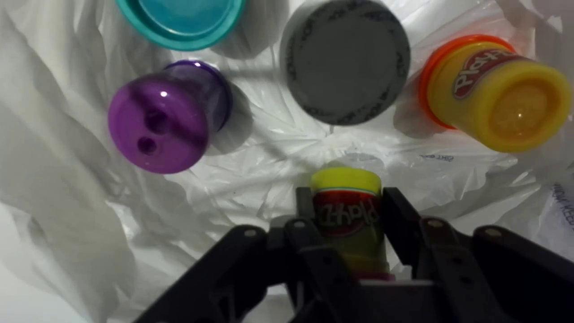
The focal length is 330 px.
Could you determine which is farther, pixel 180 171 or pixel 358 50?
pixel 180 171

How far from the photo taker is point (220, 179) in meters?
0.209

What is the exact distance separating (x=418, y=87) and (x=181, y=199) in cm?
15.5

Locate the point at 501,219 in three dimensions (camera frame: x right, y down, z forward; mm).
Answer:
(124, 32, 192)

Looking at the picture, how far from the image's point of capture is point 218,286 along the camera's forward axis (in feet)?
0.300

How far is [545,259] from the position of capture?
10.3 centimetres

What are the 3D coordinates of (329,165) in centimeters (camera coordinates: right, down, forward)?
(2.6, 0.1, 20.5)

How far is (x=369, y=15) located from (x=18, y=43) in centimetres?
14.5

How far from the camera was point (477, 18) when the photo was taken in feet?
0.551

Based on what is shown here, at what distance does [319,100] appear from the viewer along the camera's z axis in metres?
0.108

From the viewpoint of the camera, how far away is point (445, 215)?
0.683ft

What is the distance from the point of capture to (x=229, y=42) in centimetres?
17.7

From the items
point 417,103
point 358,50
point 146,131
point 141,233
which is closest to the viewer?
point 358,50

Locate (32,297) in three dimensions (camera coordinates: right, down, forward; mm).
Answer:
(-224, 118, 289)

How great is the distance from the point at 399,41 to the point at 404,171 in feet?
0.391

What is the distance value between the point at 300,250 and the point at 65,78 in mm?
133

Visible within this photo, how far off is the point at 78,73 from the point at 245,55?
0.081 m

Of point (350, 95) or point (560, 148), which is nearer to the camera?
point (350, 95)

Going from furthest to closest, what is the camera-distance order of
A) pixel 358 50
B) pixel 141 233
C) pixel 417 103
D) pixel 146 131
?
pixel 417 103 > pixel 141 233 > pixel 146 131 > pixel 358 50

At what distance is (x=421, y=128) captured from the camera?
0.195 m

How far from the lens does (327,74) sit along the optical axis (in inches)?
4.11

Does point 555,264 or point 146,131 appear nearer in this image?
point 555,264

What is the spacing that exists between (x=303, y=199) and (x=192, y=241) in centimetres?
7.2
